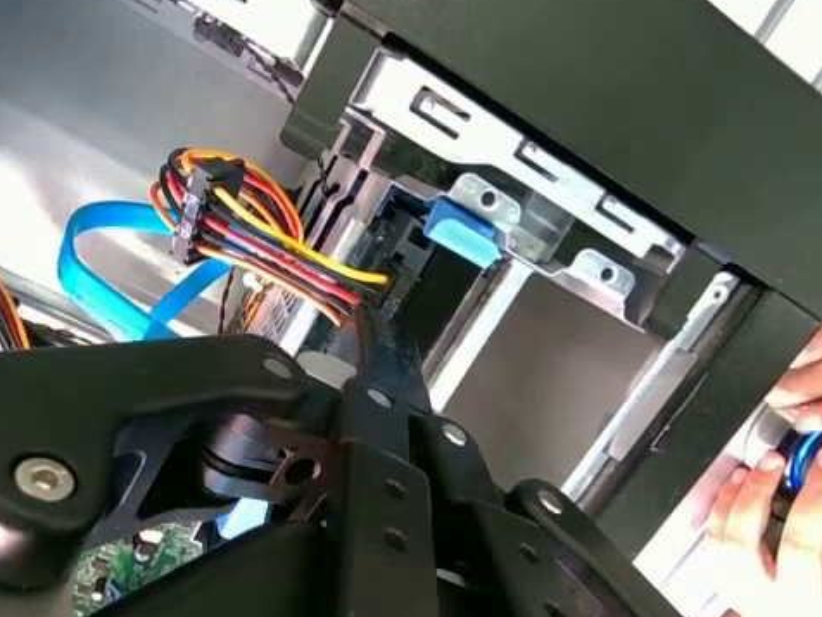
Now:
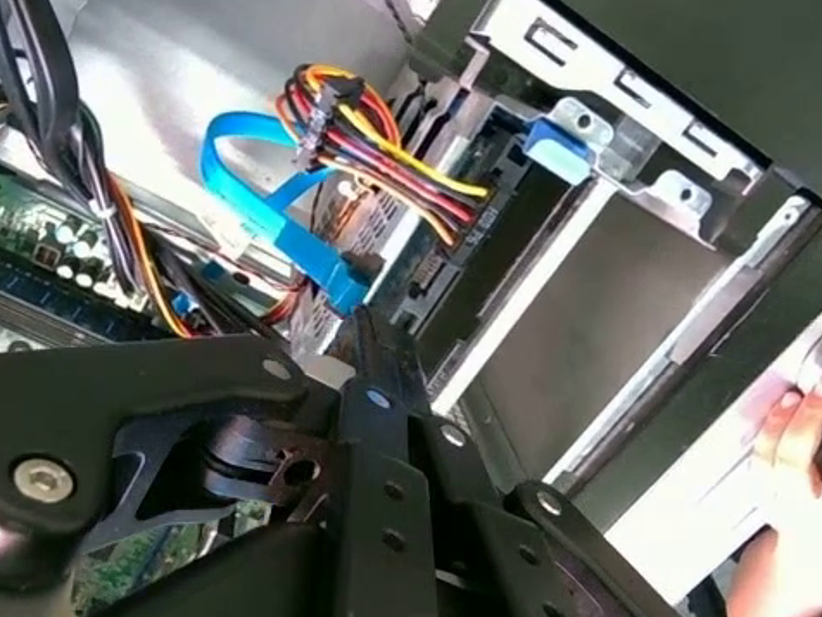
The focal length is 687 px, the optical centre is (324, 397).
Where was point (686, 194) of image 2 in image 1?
[607, 274]
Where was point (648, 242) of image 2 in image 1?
[573, 326]
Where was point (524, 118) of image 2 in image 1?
[423, 198]
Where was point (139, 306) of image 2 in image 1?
hidden
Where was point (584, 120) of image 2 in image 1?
[488, 197]
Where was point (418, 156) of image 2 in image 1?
[317, 244]
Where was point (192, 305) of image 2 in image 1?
hidden
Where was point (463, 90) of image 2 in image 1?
[363, 172]
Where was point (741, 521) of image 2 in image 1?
[703, 608]
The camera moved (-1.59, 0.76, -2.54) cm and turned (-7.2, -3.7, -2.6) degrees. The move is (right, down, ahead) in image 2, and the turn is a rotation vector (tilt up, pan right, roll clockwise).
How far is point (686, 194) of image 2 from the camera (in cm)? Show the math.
Match in image 1: (607, 274)
Lens distortion: small
Without the rotation = (607, 274) rotated by (7.2, 3.7, 2.6) degrees = (678, 192)
Parallax in x = 678 − 686 = -8 px, too small to triangulate
Estimated depth ≈ 17.7 cm
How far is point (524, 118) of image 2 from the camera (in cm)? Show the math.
Match in image 1: (423, 198)
Lens distortion: small
Without the rotation = (423, 198) rotated by (7.2, 3.7, 2.6) degrees = (486, 103)
Parallax in x = 486 − 524 = -38 px
Pixels from centre = 486 − 324 = 162 px
Depth = (focal length × move right − pixels from centre × move ahead) / parallax = (687 × (-1.59) − 162 × (-2.54)) / (-38) = (-1092.33 − (-411.48)) / (-38) = -680.85 / (-38) = 17.9 cm
